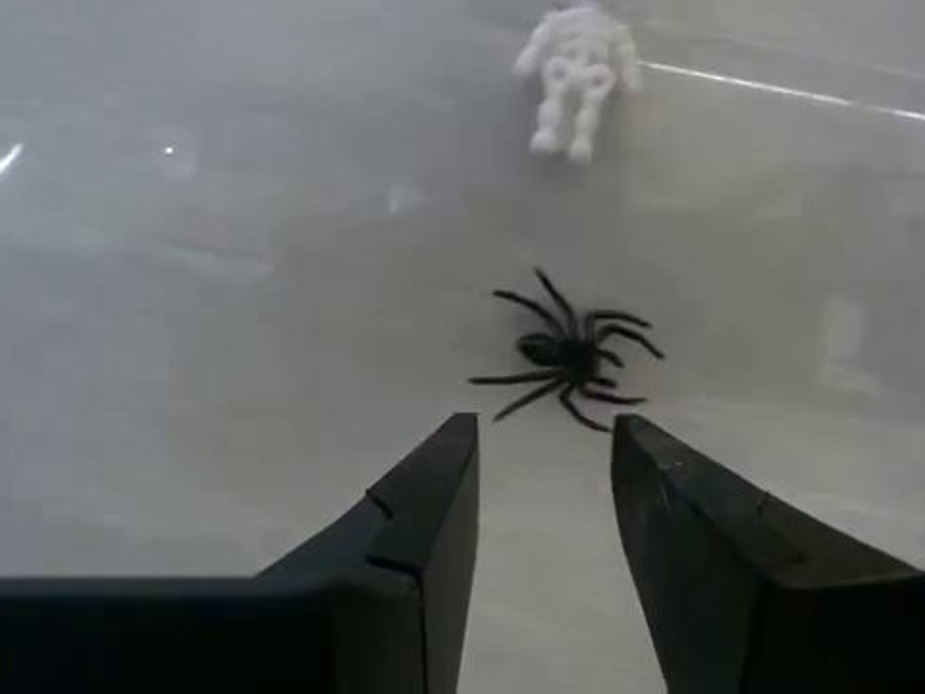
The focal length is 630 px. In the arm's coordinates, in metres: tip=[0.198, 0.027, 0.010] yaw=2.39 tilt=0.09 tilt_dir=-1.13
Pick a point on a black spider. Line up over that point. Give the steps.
Black spider: pixel (567, 349)
Going straight down, the gripper lands at: (562, 403)
Offset right in the image ~ 0.000 m
Offset up in the image ~ 0.011 m
Image right, in the arm's axes = (cos(yaw), sin(yaw)) = (cos(2.39), sin(2.39)) = (-0.731, 0.683)
Image up, in the arm's axes = (-sin(yaw), cos(yaw)) = (-0.683, -0.731)
Move = offset right * image right + offset up * image up = 0.000 * (-0.731, 0.683) + 0.011 * (-0.683, -0.731) = (-0.008, -0.008) m
New position = tip + move = (0.198, 0.027) + (-0.008, -0.008) = (0.190, 0.019) m
Distance to move = sqrt((-0.008)**2 + (-0.008)**2) = 0.011 m
Lined up before moving (within 0.02 m)? 0.011 < 0.02, so yes
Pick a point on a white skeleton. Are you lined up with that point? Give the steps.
White skeleton: pixel (579, 49)
Going straight down, the gripper lands at: (562, 403)
Offset right in the image ~ 0.001 m
Offset up in the image ~ 0.066 m
Image right, in the arm's axes = (cos(yaw), sin(yaw)) = (cos(2.39), sin(2.39)) = (-0.731, 0.683)
Image up, in the arm's axes = (-sin(yaw), cos(yaw)) = (-0.683, -0.731)
Move = offset right * image right + offset up * image up = 0.001 * (-0.731, 0.683) + 0.066 * (-0.683, -0.731) = (-0.046, -0.048) m
New position = tip + move = (0.198, 0.027) + (-0.046, -0.048) = (0.152, -0.021) m
Distance to move = sqrt((-0.046)**2 + (-0.048)**2) = 0.066 m
Lined up (within 0.02 m)? 0.066 >= 0.02, so no
